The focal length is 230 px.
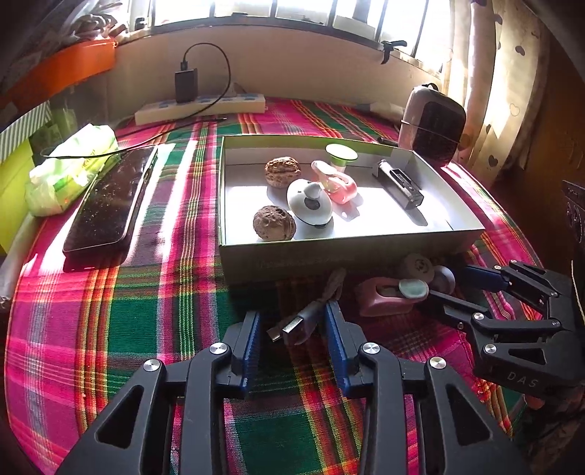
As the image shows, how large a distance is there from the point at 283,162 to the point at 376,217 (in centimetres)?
9.9

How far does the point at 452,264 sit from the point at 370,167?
155mm

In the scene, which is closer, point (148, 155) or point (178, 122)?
point (148, 155)

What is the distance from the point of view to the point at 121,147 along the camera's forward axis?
244mm

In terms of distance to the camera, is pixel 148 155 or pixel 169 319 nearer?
pixel 169 319

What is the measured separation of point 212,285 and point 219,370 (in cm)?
7.3

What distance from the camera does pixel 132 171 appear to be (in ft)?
0.608

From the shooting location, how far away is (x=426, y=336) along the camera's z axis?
128 mm

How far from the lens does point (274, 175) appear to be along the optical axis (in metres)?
0.192

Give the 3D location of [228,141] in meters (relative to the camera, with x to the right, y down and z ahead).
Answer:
(-0.063, -0.106, 0.200)

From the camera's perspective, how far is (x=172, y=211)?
0.171m

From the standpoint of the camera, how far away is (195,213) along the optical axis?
6.79 inches

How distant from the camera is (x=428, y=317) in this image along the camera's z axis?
0.455 ft

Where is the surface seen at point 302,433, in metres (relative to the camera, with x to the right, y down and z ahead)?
(0.005, 0.094, 0.086)

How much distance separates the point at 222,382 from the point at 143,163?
0.237m

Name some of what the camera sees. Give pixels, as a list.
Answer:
- USB cable [311, 314]

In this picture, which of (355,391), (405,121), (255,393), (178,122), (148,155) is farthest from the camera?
(178,122)

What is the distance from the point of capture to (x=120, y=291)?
119 mm
